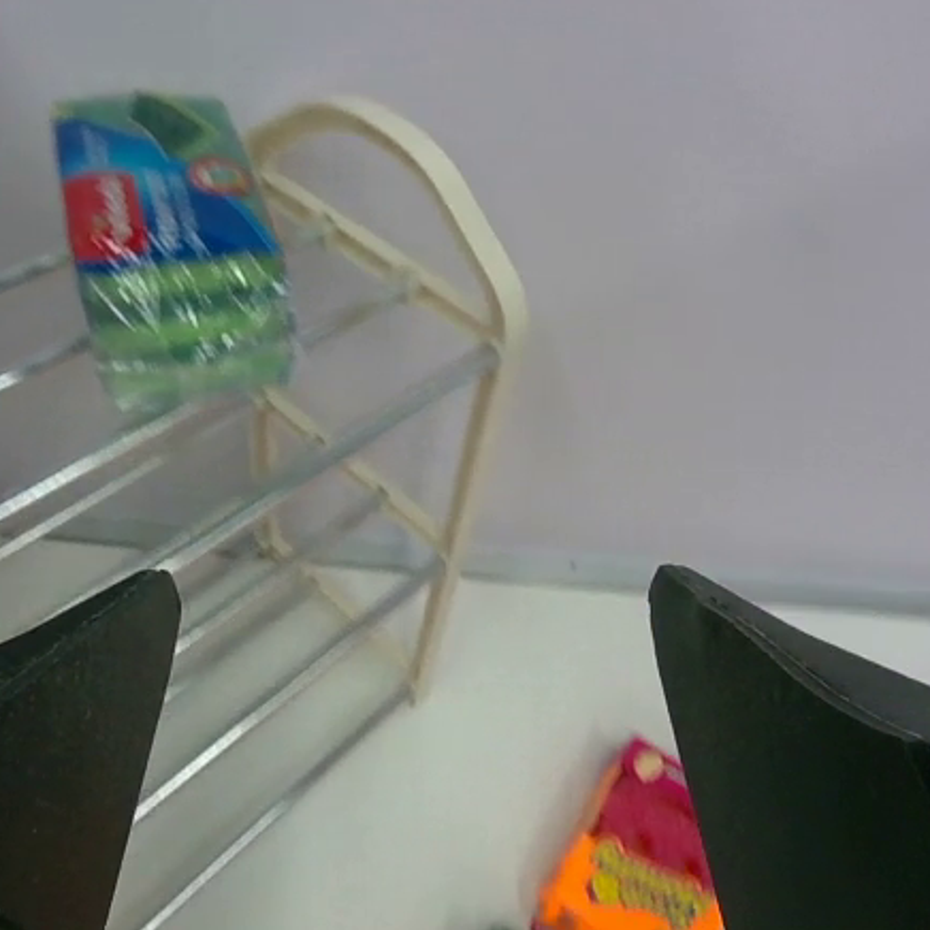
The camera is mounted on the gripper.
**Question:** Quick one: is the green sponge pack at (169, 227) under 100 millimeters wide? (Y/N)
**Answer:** Y

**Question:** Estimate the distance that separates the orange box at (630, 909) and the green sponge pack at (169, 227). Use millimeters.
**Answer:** 497 millimeters

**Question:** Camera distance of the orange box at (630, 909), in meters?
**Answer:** 0.537 meters

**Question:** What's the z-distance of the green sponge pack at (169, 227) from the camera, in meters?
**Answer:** 0.291 meters

